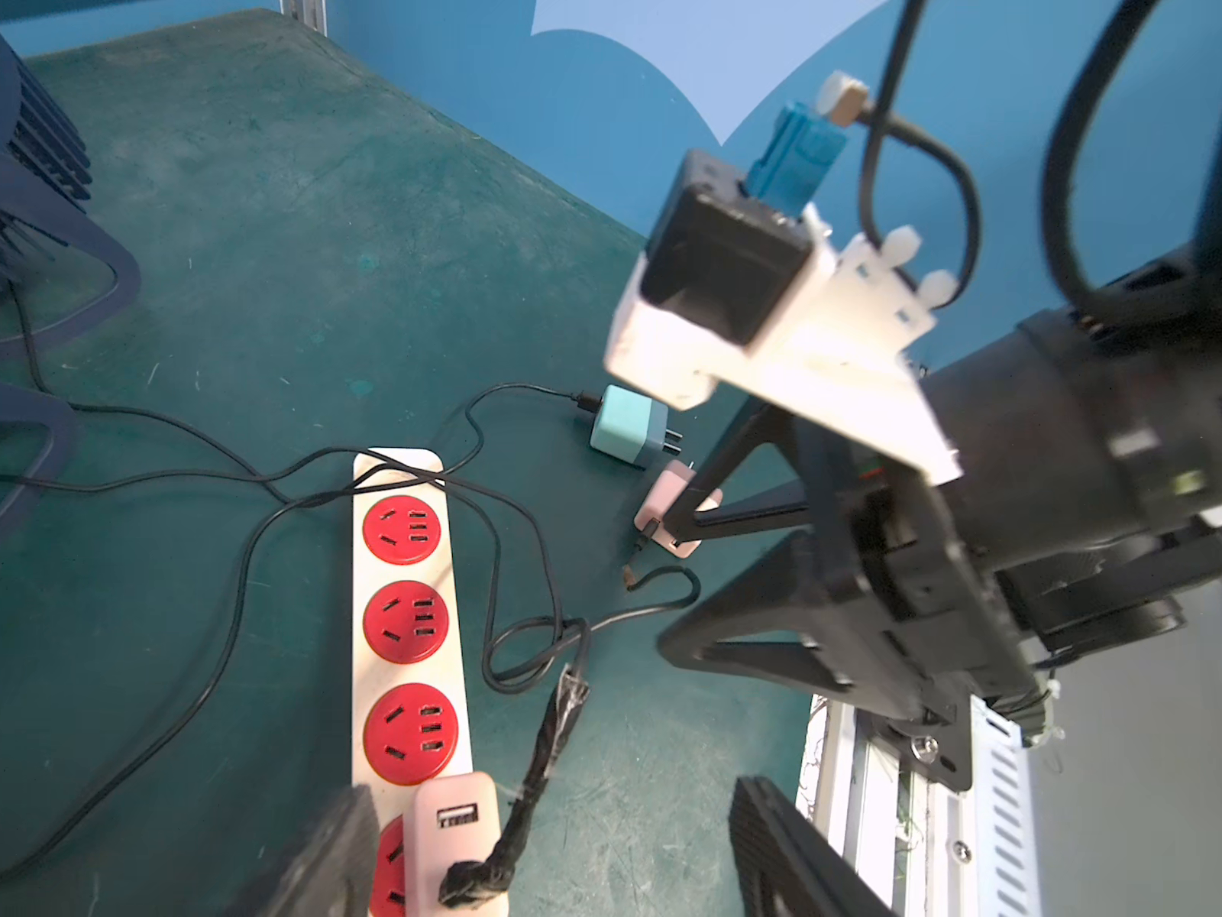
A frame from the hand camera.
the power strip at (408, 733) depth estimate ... 20.2 cm
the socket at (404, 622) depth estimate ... 22.5 cm
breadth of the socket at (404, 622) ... 3.6 cm
